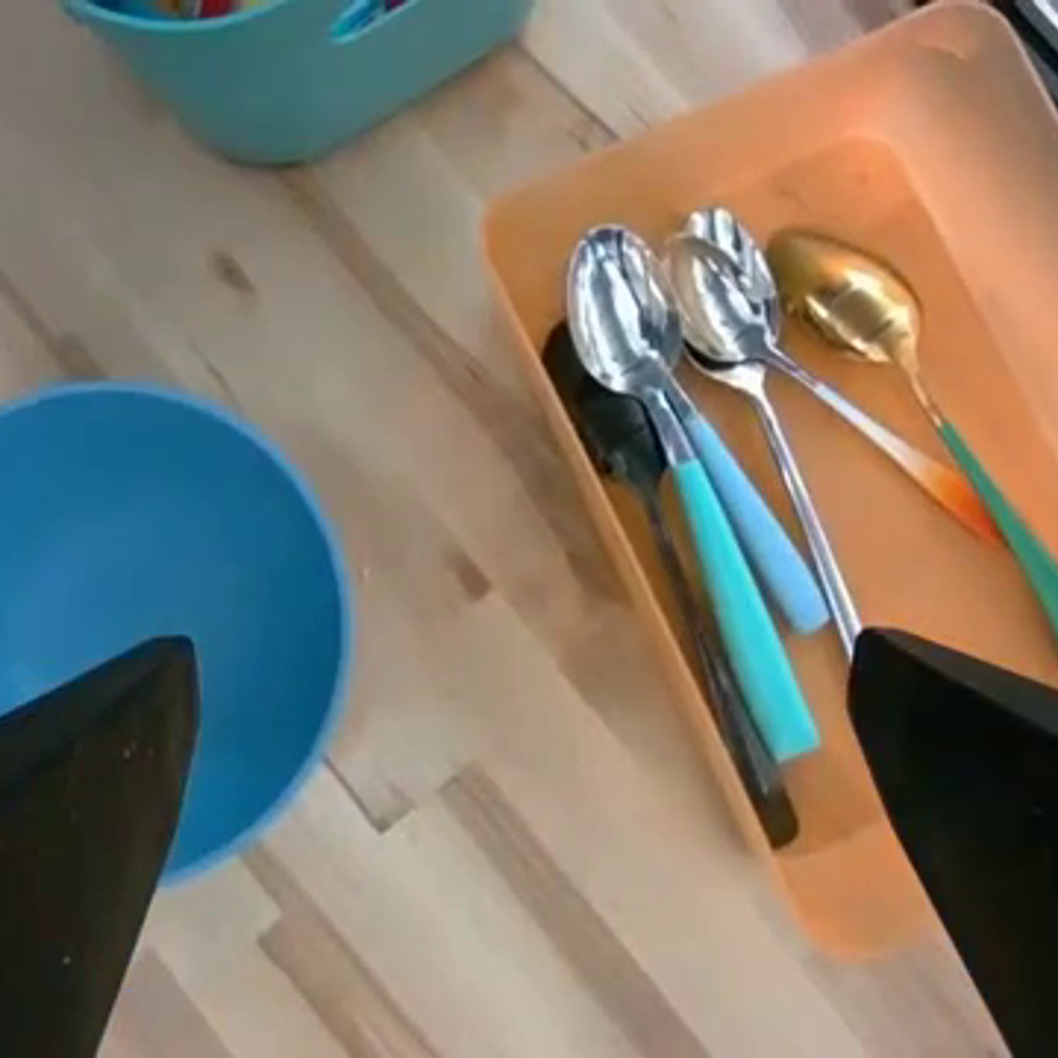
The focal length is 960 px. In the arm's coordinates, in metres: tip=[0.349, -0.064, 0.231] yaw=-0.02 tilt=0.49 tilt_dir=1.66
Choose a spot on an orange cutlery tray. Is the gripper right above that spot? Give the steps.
Orange cutlery tray: at (941, 377)
Where the gripper would land: (524, 662)
Gap right in the picture: about 0.157 m
Gap up in the picture: about 0.105 m
Picture right, in the arm's axes = (cos(yaw), sin(yaw)) = (cos(-0.02), sin(-0.02)) = (1.000, -0.020)
Picture up, in the arm's axes = (-sin(yaw), cos(yaw)) = (0.020, 1.000)
Move = gap right * picture right + gap up * picture up = 0.157 * (1.000, -0.020) + 0.105 * (0.020, 1.000) = (0.159, 0.102) m
Target = tip + move = (0.349, -0.064) + (0.159, 0.102) = (0.508, 0.038) m
Length of the move = sqrt(0.159^2 + 0.102^2) = 0.189 m
Lined up (within 0.02 m)? 0.189 >= 0.02, so no
